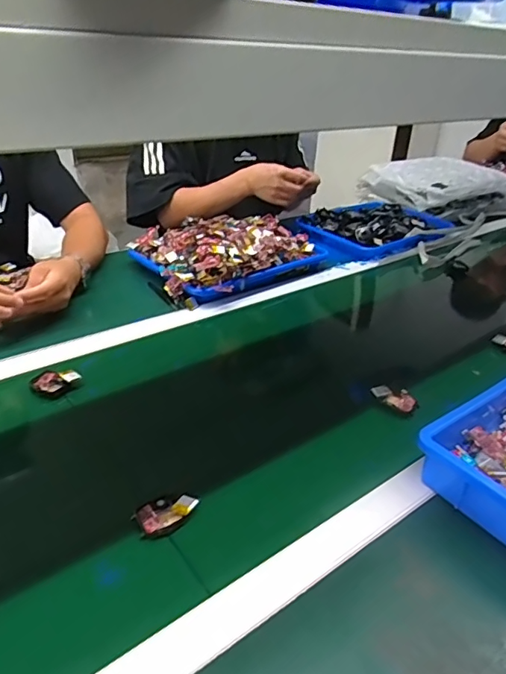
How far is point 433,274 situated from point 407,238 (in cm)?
11.4

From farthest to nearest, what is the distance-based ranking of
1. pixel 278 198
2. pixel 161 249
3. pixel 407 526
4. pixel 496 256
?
pixel 496 256
pixel 278 198
pixel 161 249
pixel 407 526

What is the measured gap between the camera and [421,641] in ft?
1.35

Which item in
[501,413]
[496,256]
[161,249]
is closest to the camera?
[501,413]

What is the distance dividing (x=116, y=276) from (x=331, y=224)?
20.62 inches

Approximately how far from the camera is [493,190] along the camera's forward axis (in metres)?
1.36

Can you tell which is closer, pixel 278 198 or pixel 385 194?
pixel 278 198

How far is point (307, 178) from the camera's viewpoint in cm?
112.8

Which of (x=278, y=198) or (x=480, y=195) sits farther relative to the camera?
(x=480, y=195)

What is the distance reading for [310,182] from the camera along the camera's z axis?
1143 mm

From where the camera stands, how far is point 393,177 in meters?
1.37

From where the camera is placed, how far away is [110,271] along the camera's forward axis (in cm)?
93.4

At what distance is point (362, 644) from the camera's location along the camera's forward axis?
40.0cm

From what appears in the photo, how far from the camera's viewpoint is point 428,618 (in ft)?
1.41

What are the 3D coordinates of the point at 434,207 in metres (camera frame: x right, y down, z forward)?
(0.462, -0.329, 1.319)

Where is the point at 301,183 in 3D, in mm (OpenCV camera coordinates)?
(104, -332, 1117)

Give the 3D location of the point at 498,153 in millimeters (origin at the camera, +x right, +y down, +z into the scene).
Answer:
(786, -588, 1659)

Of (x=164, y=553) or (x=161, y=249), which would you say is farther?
(x=161, y=249)

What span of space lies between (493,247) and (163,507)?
1478 mm

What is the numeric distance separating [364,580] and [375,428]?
9.76 inches

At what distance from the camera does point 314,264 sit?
3.392ft

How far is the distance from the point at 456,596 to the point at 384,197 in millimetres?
1128

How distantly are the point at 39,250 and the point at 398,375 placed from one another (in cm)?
152.5
